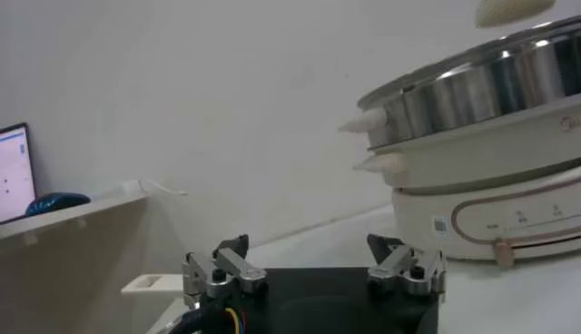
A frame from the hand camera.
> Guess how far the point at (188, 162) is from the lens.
761 mm.
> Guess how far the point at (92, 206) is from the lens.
562 mm.
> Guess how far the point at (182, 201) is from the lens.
769 mm.
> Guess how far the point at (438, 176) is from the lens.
341 mm.
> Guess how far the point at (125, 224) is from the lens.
787 mm.
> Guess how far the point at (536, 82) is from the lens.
280 mm.
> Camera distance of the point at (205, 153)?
755 mm.
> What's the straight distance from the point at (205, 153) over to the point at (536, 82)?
653 mm.
